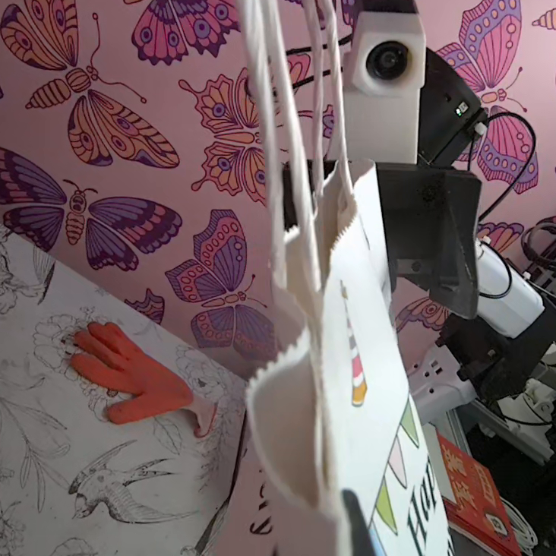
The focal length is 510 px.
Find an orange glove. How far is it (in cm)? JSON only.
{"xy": [115, 362], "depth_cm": 68.7}
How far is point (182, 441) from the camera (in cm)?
67.7
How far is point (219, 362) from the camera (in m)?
0.894
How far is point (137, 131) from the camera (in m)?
0.754
